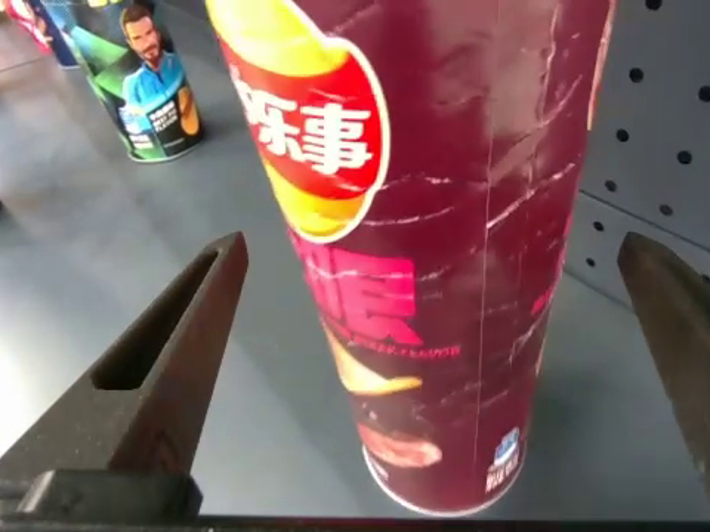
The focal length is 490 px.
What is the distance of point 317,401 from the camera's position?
0.751 feet

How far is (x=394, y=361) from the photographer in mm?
112

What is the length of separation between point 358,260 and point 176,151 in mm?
360

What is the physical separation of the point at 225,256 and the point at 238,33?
0.181ft

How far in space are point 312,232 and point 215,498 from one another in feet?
0.517

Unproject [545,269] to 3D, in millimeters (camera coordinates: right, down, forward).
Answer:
(40, 1, 99)

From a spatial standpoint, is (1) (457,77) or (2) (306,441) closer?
(1) (457,77)

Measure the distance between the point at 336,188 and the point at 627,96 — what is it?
0.150 metres

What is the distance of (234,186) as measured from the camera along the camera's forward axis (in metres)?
0.372

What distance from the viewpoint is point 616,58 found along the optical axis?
172 mm

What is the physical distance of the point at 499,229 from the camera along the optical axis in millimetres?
84

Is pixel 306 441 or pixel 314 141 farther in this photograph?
pixel 306 441

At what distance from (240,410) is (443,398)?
139 millimetres

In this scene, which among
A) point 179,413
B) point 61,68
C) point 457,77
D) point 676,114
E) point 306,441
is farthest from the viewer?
point 61,68

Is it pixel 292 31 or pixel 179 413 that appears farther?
pixel 179 413

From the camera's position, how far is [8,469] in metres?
0.070

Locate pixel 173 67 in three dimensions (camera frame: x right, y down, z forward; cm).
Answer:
(-13.5, -15.0, 38.0)

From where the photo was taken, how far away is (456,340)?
103 millimetres

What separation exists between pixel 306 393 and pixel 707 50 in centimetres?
20.5

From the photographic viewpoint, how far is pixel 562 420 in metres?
0.203

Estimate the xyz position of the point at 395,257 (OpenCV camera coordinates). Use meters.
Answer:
(0.008, -0.001, 0.088)

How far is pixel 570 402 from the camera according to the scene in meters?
0.208

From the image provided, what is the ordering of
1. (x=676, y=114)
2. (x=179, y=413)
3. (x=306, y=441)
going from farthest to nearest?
(x=306, y=441) → (x=676, y=114) → (x=179, y=413)
